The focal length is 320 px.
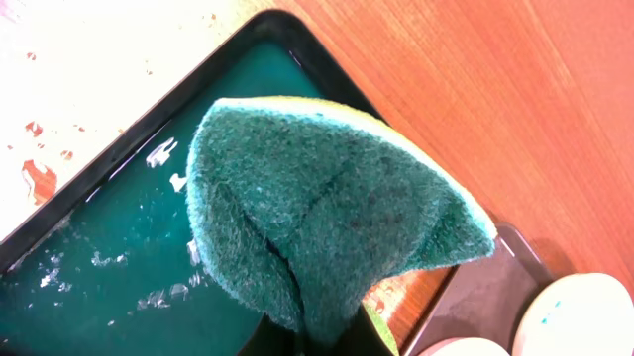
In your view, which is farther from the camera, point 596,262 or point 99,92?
point 596,262

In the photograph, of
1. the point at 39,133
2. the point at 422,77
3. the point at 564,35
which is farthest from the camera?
the point at 564,35

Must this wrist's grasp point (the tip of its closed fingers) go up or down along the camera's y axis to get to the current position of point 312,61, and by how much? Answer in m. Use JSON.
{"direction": "up", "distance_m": 0.122}

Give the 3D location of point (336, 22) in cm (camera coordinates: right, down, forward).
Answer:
(1.6, -13.5, 27.4)

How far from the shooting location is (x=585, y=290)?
367 mm

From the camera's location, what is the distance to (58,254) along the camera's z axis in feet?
0.630

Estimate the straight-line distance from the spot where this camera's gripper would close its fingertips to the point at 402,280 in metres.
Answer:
0.230

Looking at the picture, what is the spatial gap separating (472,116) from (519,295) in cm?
21.2

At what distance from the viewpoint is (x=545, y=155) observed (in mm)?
388

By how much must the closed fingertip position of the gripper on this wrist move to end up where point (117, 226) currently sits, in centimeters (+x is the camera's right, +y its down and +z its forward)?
(-12.8, -0.3, 11.0)

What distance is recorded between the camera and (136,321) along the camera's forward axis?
8.25 inches

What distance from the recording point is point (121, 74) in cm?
21.0

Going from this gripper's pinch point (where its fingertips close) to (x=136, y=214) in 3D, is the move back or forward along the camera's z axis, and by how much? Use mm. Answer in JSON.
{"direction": "forward", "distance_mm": 114}

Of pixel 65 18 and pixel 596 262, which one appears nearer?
pixel 65 18

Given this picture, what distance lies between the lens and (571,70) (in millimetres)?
404

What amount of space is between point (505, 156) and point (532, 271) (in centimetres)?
13.8

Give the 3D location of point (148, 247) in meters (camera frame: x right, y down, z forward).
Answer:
(-0.113, 0.046, 0.212)

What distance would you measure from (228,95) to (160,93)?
1.77 inches

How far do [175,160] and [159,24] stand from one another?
0.312 ft

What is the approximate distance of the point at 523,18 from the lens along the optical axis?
14.63 inches

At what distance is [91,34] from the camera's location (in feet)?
0.669

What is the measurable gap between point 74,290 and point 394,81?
291 millimetres

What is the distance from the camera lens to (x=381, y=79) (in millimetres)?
292

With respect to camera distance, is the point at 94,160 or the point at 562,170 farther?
the point at 562,170

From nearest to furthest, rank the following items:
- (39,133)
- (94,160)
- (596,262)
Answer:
(94,160)
(39,133)
(596,262)

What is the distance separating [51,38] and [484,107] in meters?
0.376

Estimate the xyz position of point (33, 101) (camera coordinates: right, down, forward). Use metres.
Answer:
(-0.172, -0.047, 0.192)
